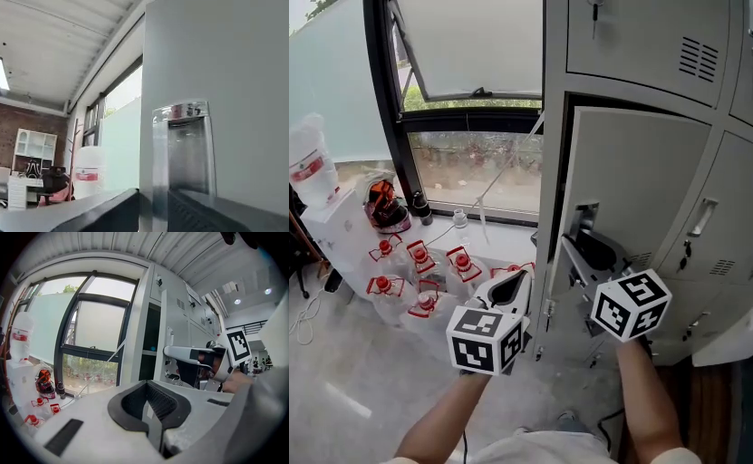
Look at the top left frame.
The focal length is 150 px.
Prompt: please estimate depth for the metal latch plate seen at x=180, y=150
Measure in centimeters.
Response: It's roughly 10.9 cm from the lens.

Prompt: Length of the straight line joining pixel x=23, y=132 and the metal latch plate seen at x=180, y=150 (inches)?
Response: Straight line: 181.7 in.

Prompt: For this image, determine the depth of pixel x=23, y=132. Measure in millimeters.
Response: Approximately 3442 mm.

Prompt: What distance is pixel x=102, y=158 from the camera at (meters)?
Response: The camera is 1.241 m from pixel x=102, y=158.

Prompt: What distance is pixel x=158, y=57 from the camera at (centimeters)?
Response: I'd estimate 13.8 cm.

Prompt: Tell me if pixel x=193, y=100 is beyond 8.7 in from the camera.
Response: no

